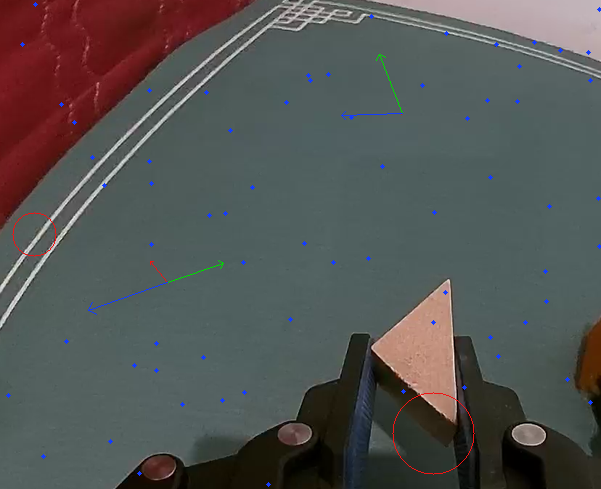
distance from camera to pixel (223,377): 16.3 centimetres
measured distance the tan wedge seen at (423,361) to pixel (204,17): 34.5 centimetres
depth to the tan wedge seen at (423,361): 9.8 centimetres
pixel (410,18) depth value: 36.8 centimetres
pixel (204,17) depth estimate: 34.1 centimetres
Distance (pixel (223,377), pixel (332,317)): 5.0 centimetres
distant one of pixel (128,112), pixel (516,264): Pixel (128,112)
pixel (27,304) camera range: 18.6 centimetres
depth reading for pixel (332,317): 17.8 centimetres
